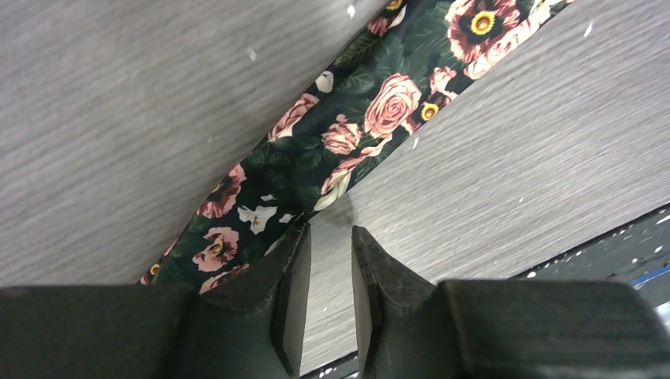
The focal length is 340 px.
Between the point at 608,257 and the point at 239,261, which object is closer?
the point at 239,261

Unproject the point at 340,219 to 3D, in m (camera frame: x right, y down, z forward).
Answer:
(0.003, 0.013, 0.152)

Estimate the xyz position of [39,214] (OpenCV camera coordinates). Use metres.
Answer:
(-0.105, 0.008, 0.120)

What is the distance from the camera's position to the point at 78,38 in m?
0.096

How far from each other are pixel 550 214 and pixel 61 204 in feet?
0.727

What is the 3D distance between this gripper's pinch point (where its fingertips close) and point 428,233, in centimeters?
5.2

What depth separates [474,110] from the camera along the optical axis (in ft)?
0.452

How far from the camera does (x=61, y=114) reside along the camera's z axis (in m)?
0.105

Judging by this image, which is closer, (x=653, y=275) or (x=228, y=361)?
(x=228, y=361)

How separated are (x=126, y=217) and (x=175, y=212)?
1.8 centimetres

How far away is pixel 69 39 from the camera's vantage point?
0.313 ft

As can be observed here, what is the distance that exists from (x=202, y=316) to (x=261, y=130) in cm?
9.2

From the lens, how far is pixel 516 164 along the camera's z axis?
15.8cm

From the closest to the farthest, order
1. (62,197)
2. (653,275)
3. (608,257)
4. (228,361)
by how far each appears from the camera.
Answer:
1. (228,361)
2. (62,197)
3. (608,257)
4. (653,275)

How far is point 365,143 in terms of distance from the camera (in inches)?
4.85

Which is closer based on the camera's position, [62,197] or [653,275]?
[62,197]

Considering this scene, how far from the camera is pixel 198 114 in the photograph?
0.375 ft

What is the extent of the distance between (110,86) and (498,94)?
139mm

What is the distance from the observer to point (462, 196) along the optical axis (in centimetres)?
16.0

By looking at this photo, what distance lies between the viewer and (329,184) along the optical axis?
0.129 meters

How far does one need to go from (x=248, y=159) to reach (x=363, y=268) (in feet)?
0.190

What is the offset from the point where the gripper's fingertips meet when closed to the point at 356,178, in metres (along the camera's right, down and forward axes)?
(0.011, -0.023, -0.017)

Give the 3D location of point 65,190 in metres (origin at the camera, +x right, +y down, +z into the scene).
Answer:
(-0.094, 0.000, 0.118)

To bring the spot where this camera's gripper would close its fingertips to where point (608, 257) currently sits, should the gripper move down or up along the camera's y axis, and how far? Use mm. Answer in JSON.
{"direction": "down", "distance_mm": 24}

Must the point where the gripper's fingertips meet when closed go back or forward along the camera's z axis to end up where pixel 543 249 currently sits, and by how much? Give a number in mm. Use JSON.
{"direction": "forward", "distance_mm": 48}

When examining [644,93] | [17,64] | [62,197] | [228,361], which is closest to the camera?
[228,361]

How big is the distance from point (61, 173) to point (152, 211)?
3.1 centimetres
